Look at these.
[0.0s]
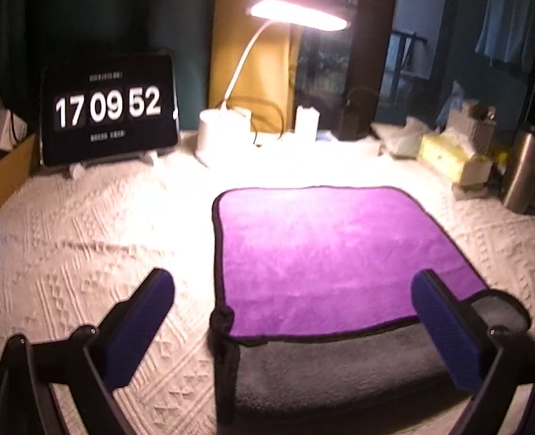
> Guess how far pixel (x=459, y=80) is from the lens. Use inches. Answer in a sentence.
Relative to the camera, pixel (x=459, y=80) sits at a depth of 65.7 inches.
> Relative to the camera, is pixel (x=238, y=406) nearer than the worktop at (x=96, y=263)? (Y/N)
Y.
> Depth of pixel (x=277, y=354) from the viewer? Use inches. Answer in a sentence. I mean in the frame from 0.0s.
Pixel (x=277, y=354) has a depth from the camera of 7.6 inches.
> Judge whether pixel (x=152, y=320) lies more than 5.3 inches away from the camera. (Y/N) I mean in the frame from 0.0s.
N.
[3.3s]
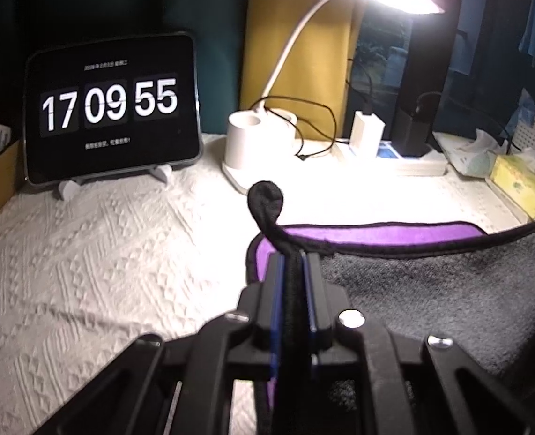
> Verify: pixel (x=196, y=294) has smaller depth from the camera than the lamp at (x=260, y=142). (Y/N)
Y.
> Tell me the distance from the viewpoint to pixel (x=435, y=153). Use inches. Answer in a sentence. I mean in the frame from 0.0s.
Pixel (x=435, y=153) is at a depth of 17.9 inches.
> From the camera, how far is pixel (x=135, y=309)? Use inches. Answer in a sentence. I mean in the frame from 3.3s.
The distance between the lens and pixel (x=135, y=309) is 8.0 inches.
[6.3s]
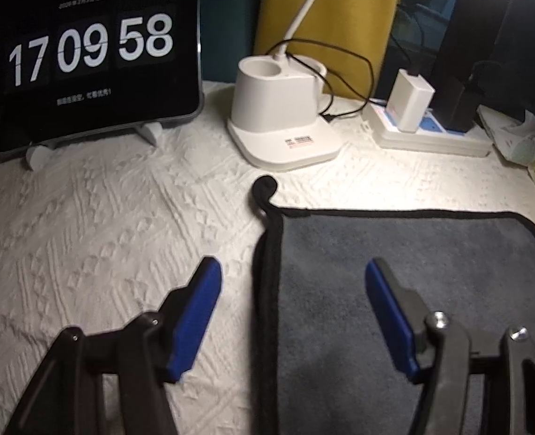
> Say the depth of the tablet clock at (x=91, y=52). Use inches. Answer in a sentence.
From the viewpoint of this photo, the tablet clock at (x=91, y=52) is 8.2 inches away.
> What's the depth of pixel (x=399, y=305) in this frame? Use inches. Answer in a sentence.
In this image, the depth of pixel (x=399, y=305) is roughly 3.2 inches.
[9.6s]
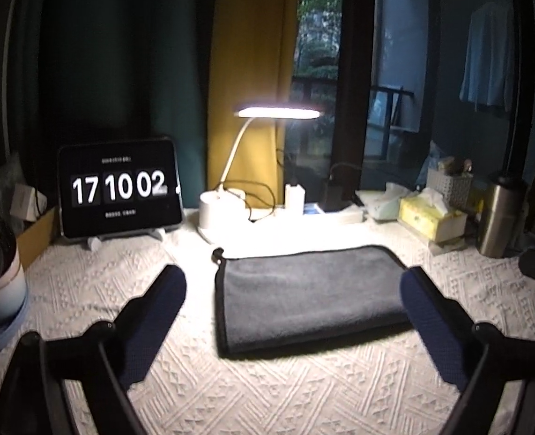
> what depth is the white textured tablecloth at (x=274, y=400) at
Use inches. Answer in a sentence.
The estimated depth of the white textured tablecloth at (x=274, y=400) from the camera is 9.5 inches.
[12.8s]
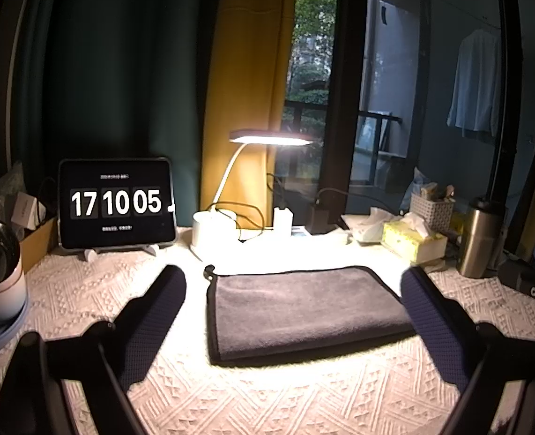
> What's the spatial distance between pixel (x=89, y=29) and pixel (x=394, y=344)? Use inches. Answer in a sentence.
The distance separating pixel (x=89, y=29) and pixel (x=394, y=344) is roughly 31.0 inches.
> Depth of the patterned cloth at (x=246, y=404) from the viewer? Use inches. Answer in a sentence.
From the viewpoint of this photo, the patterned cloth at (x=246, y=404) is 10.0 inches away.
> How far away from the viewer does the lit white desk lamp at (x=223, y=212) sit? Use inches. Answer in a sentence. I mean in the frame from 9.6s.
Along the camera's viewing axis, the lit white desk lamp at (x=223, y=212) is 21.0 inches out.
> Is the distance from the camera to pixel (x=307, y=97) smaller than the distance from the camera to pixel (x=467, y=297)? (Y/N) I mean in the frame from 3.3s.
N.
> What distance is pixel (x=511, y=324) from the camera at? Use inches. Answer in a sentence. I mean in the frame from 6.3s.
Looking through the camera, pixel (x=511, y=324) is about 6.0 inches away.
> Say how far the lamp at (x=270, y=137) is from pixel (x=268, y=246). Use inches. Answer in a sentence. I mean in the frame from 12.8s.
As the crow flies, the lamp at (x=270, y=137) to pixel (x=268, y=246) is 10.9 inches.
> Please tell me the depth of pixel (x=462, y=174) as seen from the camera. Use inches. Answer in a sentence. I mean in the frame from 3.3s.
The photo places pixel (x=462, y=174) at a depth of 15.2 inches.
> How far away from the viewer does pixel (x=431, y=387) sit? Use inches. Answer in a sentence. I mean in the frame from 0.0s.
Measured from the camera, pixel (x=431, y=387) is 6.9 inches away.
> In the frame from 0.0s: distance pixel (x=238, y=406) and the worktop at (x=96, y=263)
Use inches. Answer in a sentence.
distance from pixel (x=238, y=406) to the worktop at (x=96, y=263) is roughly 7.9 inches
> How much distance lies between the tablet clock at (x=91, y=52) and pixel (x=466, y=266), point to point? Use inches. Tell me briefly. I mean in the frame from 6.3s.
Straight-line distance, the tablet clock at (x=91, y=52) to pixel (x=466, y=266): 15.4 inches.
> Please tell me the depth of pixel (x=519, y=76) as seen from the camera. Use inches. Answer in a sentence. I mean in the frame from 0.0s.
The estimated depth of pixel (x=519, y=76) from the camera is 43.9 inches.
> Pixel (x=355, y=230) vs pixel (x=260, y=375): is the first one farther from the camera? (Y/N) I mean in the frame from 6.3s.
Y.
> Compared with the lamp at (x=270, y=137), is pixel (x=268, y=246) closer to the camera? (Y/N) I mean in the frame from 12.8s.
N.
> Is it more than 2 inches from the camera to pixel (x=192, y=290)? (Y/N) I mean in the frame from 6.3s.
Y.
